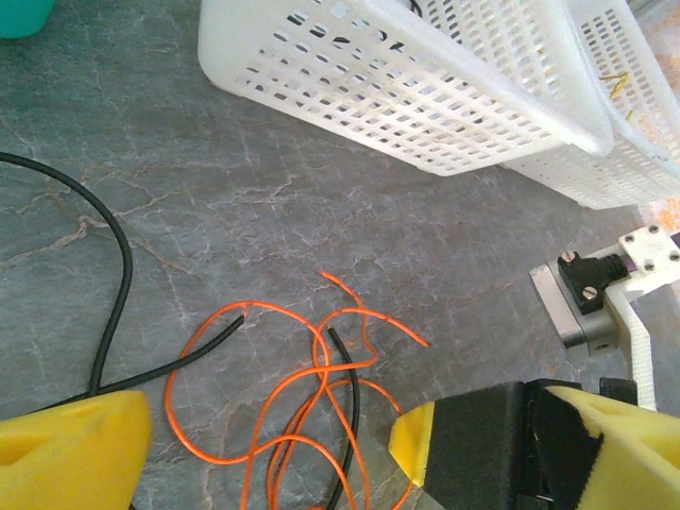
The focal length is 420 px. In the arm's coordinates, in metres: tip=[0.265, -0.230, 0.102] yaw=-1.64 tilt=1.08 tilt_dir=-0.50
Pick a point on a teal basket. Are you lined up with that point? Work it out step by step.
Teal basket: pixel (17, 23)
Where the gripper would land, going straight down: (197, 435)
Error right in the picture: about -0.097 m
Error up in the picture: about 0.136 m
Picture right, in the arm's axes = (cos(yaw), sin(yaw)) = (cos(-1.64), sin(-1.64)) = (-0.069, -0.998)
Picture up, in the arm's axes = (-sin(yaw), cos(yaw)) = (0.998, -0.069)
Move = error right * picture right + error up * picture up = -0.097 * (-0.069, -0.998) + 0.136 * (0.998, -0.069) = (0.142, 0.087) m
Target = tip + move = (0.265, -0.230) + (0.142, 0.087) = (0.407, -0.143) m
Distance to move = sqrt(0.142^2 + 0.087^2) = 0.167 m
Lined up (within 0.02 m)? 0.167 >= 0.02, so no
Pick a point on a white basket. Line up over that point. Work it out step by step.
White basket: pixel (362, 69)
Where the gripper would land, going straight down: (197, 435)
Error right in the picture: about 0.028 m
Error up in the picture: about 0.150 m
Picture right, in the arm's axes = (cos(yaw), sin(yaw)) = (cos(-1.64), sin(-1.64)) = (-0.069, -0.998)
Picture up, in the arm's axes = (-sin(yaw), cos(yaw)) = (0.998, -0.069)
Move = error right * picture right + error up * picture up = 0.028 * (-0.069, -0.998) + 0.150 * (0.998, -0.069) = (0.148, -0.038) m
Target = tip + move = (0.265, -0.230) + (0.148, -0.038) = (0.413, -0.268) m
Distance to move = sqrt(0.148^2 + (-0.038)^2) = 0.153 m
Lined up before moving (within 0.02 m)? 0.153 >= 0.02, so no
